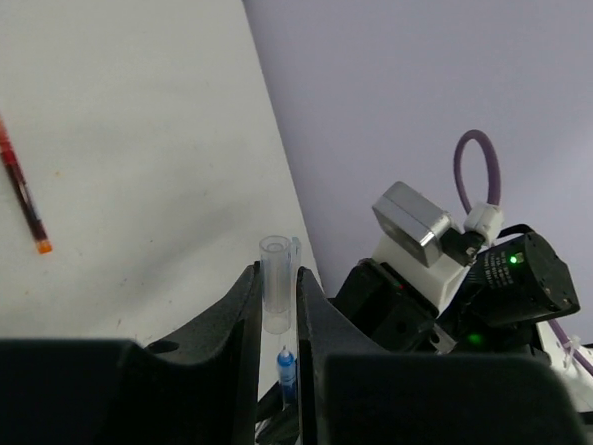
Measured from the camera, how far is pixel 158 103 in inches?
19.30

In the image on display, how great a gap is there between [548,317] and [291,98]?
2.233 ft

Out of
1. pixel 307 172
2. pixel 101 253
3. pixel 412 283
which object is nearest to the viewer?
pixel 412 283

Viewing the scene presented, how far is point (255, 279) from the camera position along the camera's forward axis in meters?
0.126

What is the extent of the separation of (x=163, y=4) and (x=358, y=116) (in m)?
0.415

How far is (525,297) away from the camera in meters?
0.259

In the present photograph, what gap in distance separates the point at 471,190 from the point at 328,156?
11.66 inches

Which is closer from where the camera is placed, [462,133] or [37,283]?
[37,283]

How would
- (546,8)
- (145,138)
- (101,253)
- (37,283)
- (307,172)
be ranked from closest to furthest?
(37,283), (101,253), (145,138), (546,8), (307,172)

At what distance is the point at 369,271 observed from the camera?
0.833ft

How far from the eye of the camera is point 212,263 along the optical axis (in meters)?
0.533

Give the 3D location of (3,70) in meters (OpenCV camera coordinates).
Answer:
(-0.244, -0.126, 0.325)

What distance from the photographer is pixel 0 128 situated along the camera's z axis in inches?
12.35

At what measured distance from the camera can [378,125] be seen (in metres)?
0.792

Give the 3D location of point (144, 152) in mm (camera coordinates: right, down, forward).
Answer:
(-176, -81, 454)

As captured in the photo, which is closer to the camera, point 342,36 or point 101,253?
point 101,253

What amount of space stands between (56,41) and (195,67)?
0.736 feet

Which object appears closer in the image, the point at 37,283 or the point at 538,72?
the point at 37,283

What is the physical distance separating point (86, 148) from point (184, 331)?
363mm

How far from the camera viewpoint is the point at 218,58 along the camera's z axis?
63.9 centimetres

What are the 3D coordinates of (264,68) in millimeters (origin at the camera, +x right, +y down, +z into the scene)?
(-68, -329, 840)

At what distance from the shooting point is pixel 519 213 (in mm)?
746

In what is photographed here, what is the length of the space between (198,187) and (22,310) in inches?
10.64
